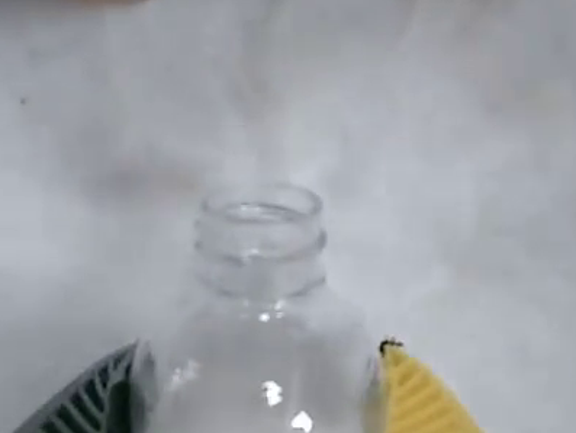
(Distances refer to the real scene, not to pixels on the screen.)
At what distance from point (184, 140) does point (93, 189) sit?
0.77 inches

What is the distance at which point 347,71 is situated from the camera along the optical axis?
0.383 feet

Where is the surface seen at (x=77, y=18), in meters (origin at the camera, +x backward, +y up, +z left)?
(-0.112, 0.034, 0.036)

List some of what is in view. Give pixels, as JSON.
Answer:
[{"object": "clear bottle", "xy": [260, 410]}]

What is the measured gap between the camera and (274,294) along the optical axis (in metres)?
0.137

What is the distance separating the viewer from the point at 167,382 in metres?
0.130

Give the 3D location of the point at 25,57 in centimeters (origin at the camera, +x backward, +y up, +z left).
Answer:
(-11.3, 2.8, 4.6)

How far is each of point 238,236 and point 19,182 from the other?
43 millimetres

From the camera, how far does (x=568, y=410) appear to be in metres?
0.137

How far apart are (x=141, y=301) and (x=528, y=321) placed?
0.075 metres

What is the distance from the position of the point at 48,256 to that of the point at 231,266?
3.7cm

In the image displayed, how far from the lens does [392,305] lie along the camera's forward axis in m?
0.129

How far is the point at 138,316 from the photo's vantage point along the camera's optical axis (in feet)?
0.417

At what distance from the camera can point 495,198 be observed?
0.124 metres

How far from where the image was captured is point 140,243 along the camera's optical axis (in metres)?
0.123
